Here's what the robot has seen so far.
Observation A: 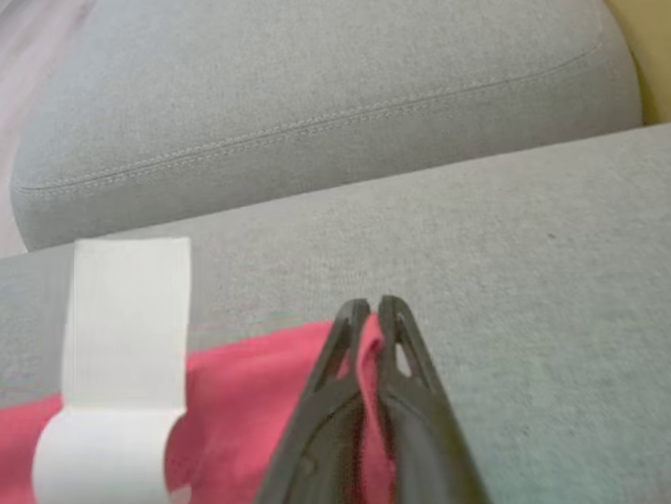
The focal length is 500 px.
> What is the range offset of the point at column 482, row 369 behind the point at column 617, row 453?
roughly 31 mm
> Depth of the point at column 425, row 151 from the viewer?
roughly 387 mm
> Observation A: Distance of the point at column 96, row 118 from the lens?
roughly 440 mm
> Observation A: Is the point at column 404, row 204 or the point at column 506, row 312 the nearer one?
the point at column 506, row 312
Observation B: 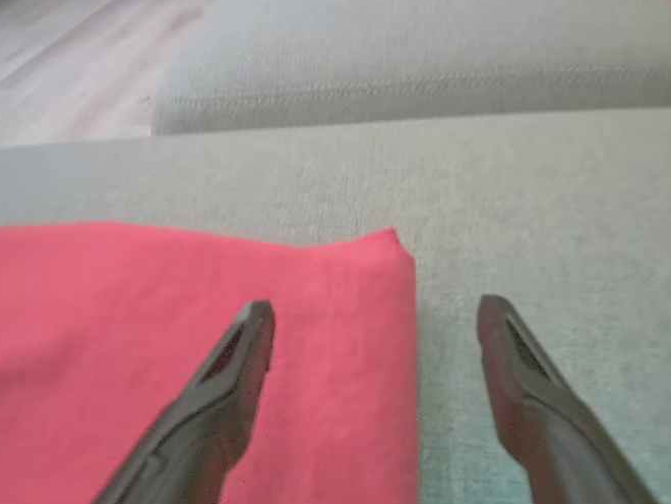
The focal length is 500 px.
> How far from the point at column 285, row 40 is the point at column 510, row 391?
roughly 476 mm
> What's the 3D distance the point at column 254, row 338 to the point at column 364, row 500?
roughly 46 mm
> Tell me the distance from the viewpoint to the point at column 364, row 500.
roughly 108 mm
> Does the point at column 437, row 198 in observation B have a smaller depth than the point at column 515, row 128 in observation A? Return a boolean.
true
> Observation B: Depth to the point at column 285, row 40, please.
roughly 493 mm
